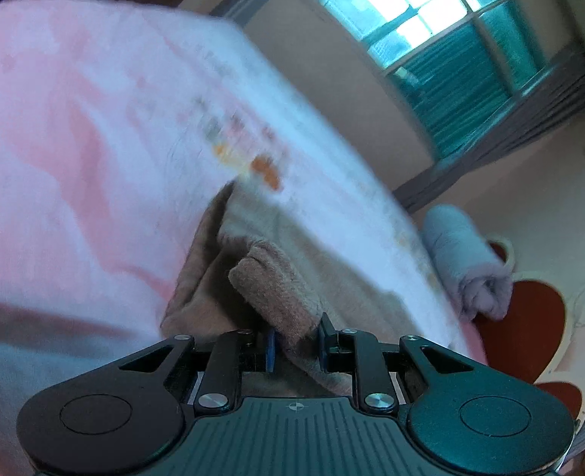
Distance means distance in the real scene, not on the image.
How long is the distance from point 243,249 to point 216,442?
0.110 m

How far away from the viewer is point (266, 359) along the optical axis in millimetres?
99

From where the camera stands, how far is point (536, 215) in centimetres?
140.7

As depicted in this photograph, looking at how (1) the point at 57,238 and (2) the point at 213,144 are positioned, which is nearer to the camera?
(1) the point at 57,238

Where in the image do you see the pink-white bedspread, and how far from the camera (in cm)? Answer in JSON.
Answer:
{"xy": [87, 139], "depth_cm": 12.5}

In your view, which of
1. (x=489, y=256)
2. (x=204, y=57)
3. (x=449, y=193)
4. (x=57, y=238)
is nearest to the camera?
(x=57, y=238)

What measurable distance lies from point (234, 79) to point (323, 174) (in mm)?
241

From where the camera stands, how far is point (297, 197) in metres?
0.350

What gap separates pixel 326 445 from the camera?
0.153ft

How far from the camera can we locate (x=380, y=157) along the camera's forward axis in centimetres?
180.4

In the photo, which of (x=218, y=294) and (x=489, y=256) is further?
(x=489, y=256)

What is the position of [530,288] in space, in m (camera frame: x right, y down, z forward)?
(1.342, 0.270, 1.171)

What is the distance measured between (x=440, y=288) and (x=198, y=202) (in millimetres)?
1085

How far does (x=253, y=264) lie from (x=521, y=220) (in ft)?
6.949

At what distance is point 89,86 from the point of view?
14.2 cm

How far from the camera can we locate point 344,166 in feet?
2.444

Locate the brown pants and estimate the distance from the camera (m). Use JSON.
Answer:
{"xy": [273, 287], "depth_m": 0.128}

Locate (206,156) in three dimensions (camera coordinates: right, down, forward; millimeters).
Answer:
(-73, -69, 228)

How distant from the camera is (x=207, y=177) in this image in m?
0.212
